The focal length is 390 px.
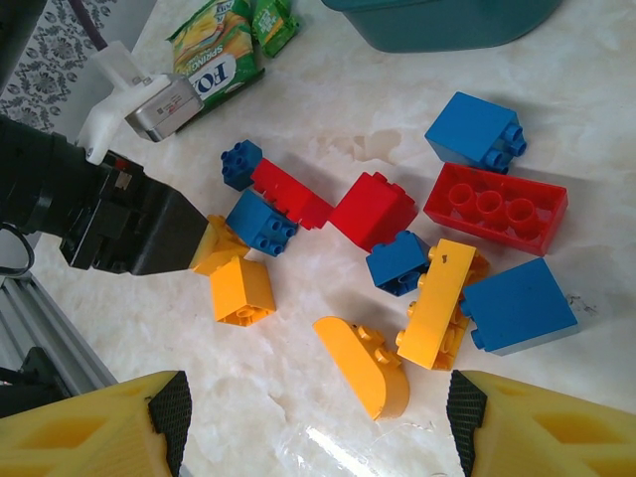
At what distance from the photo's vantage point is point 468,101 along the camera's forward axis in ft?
0.713

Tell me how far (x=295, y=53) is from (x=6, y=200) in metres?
0.272

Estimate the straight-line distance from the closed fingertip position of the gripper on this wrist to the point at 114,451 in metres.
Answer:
0.046

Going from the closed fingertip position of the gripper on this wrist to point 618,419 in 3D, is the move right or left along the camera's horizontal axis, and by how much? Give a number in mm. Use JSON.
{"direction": "right", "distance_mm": 51}

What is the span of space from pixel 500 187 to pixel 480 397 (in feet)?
0.504

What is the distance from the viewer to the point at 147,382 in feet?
0.269

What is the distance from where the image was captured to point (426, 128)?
0.868 ft

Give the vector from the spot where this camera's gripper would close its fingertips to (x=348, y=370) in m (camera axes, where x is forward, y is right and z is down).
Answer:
(0.117, 0.016, 0.033)

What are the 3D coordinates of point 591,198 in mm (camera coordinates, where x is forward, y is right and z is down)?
(197, 139, -23)

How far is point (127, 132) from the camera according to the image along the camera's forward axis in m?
0.530

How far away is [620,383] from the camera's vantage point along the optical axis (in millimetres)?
170

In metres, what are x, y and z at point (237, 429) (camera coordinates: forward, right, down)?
(0.278, -0.058, 0.134)

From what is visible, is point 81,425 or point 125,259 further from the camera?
point 125,259

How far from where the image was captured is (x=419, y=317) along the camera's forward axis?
7.72 inches

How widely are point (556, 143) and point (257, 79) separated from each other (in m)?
0.285

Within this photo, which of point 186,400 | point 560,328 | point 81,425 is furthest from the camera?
point 560,328

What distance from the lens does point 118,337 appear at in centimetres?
39.5

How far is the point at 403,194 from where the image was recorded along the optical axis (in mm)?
234

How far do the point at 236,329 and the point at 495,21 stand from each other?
269mm

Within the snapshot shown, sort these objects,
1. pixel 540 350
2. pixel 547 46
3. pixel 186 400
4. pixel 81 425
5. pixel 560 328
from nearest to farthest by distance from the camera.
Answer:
pixel 81 425 < pixel 186 400 < pixel 560 328 < pixel 540 350 < pixel 547 46

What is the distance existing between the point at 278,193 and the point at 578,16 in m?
0.214

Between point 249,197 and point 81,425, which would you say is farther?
point 249,197

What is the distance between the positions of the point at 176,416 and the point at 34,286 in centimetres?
62.3

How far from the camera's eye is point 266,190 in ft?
0.953

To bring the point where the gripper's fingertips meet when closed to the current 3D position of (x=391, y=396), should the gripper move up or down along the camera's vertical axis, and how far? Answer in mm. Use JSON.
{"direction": "down", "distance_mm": 43}

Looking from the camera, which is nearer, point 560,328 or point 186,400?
point 186,400

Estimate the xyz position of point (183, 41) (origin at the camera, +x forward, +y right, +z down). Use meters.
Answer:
(0.447, -0.155, -0.232)
